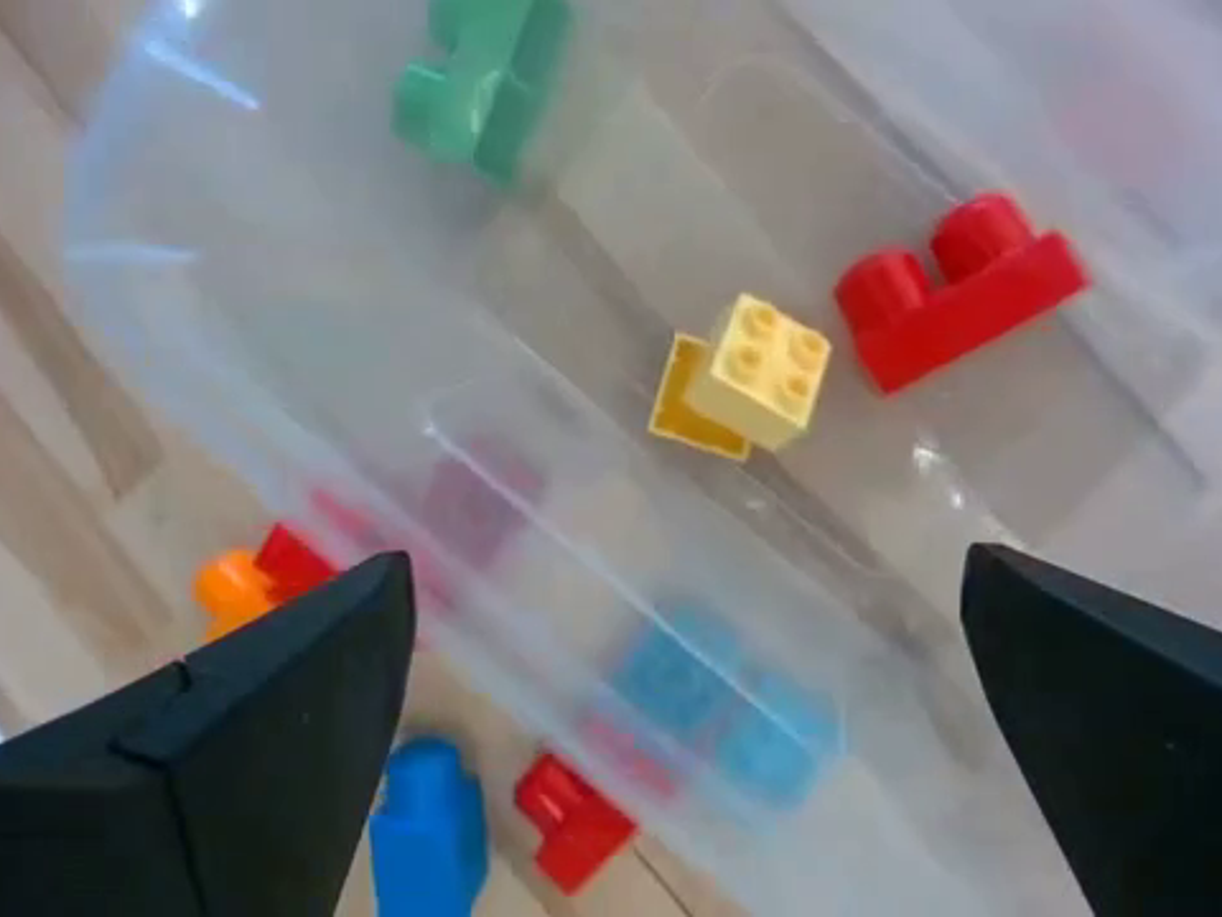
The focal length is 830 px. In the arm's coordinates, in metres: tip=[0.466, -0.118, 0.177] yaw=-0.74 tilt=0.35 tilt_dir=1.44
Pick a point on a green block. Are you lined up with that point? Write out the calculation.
Green block: at (472, 100)
Where the gripper would land: (768, 473)
Offset right in the picture ≈ -0.090 m
Offset up in the picture ≈ 0.116 m
Picture right, in the arm's axes = (cos(yaw), sin(yaw)) = (cos(-0.74), sin(-0.74)) = (0.738, -0.674)
Picture up, in the arm's axes = (-sin(yaw), cos(yaw)) = (0.674, 0.738)
Move = offset right × picture right + offset up × picture up = -0.090 × (0.738, -0.674) + 0.116 × (0.674, 0.738) = (0.012, 0.146) m
Goal = tip + move = (0.466, -0.118) + (0.012, 0.146) = (0.478, 0.028) m
Distance to move = √(0.012² + 0.146²) = 0.146 m
Lined up (within 0.02 m)? 0.146 ≥ 0.02, so no
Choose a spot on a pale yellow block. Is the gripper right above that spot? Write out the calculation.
Pale yellow block: at (754, 385)
Where the gripper would land: (768, 473)
Offset right in the picture ≈ -0.002 m
Offset up in the picture ≈ 0.029 m
Picture right, in the arm's axes = (cos(yaw), sin(yaw)) = (cos(-0.74), sin(-0.74)) = (0.738, -0.674)
Picture up, in the arm's axes = (-sin(yaw), cos(yaw)) = (0.674, 0.738)
Move = offset right × picture right + offset up × picture up = -0.002 × (0.738, -0.674) + 0.029 × (0.674, 0.738) = (0.018, 0.023) m
Goal = tip + move = (0.466, -0.118) + (0.018, 0.023) = (0.484, -0.095) m
Distance to move = √(0.018² + 0.023²) = 0.029 m
Lined up (within 0.02 m)? 0.029 ≥ 0.02, so no
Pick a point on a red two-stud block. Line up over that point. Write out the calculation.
Red two-stud block: at (1017, 271)
Where the gripper would land: (768, 473)
Offset right in the picture ≈ 0.069 m
Offset up in the picture ≈ 0.061 m
Picture right, in the arm's axes = (cos(yaw), sin(yaw)) = (cos(-0.74), sin(-0.74)) = (0.738, -0.674)
Picture up, in the arm's axes = (-sin(yaw), cos(yaw)) = (0.674, 0.738)
Move = offset right × picture right + offset up × picture up = 0.069 × (0.738, -0.674) + 0.061 × (0.674, 0.738) = (0.092, -0.001) m
Goal = tip + move = (0.466, -0.118) + (0.092, -0.001) = (0.558, -0.119) m
Distance to move = √(0.092² + (-0.001)²) = 0.092 m
Lined up before the move (within 0.02 m)? 0.092 ≥ 0.02, so no
